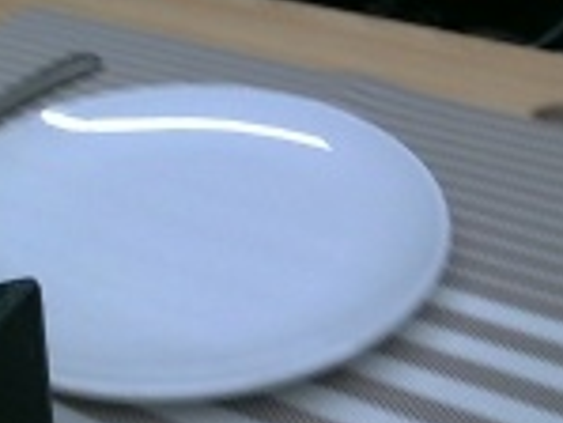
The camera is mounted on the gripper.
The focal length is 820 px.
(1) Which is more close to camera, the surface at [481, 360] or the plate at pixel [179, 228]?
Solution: surface at [481, 360]
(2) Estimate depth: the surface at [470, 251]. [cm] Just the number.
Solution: 32.5
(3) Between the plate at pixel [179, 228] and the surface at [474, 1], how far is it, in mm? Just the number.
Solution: 1899
